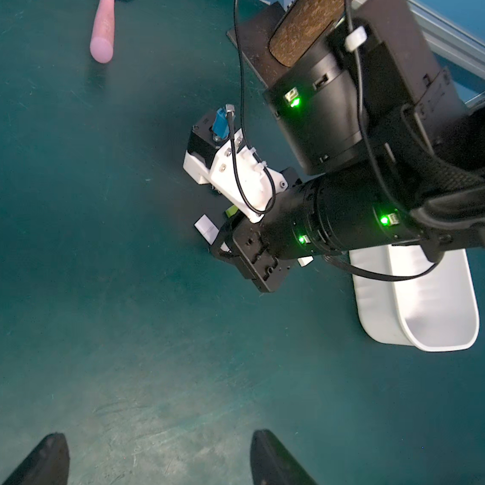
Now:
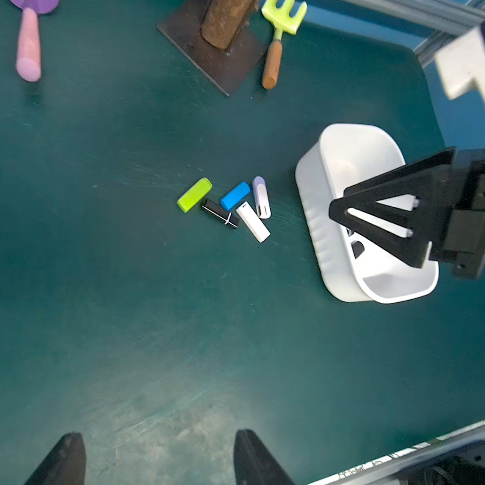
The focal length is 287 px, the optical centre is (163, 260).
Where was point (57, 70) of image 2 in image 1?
[125, 57]
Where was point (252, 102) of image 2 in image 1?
hidden
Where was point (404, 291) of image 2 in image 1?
[443, 342]
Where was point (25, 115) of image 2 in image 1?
[89, 95]
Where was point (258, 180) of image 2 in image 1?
hidden
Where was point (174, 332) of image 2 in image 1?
[207, 344]
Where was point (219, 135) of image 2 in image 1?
[273, 151]
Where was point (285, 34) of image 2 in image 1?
hidden
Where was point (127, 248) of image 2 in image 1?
[170, 248]
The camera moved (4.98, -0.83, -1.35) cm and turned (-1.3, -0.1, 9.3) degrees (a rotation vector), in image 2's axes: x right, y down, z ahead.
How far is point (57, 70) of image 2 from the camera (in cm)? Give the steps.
Match in image 1: (125, 57)
Lens distortion: small, but non-square pixels can throw off triangulation
Depth ~ 36.0 cm
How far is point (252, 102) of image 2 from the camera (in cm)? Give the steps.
Match in image 1: hidden, so can't triangulate
Depth ~ 44.6 cm
